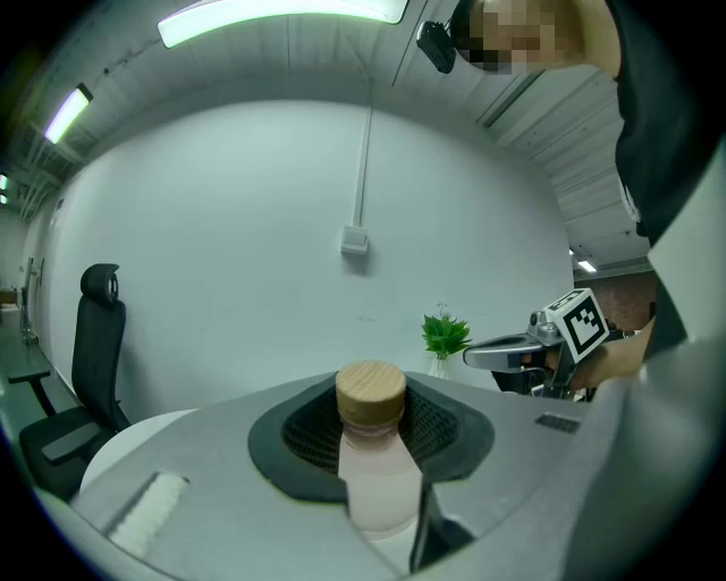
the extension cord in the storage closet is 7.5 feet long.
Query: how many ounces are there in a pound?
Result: 16 ounces
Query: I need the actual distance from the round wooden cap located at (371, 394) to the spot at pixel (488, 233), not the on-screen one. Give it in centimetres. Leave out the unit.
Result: 95.9
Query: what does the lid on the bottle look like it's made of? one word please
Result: wood
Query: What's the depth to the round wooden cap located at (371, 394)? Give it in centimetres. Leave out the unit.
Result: 7.9
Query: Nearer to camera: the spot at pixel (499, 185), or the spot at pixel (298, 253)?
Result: spot at pixel (298, 253)
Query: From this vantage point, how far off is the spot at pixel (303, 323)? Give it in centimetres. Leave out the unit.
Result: 53.8
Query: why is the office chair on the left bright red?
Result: it's not red, the office chair is black.
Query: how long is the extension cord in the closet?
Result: 7.5 feet
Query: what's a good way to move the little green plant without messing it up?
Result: hold it low and keep it upright
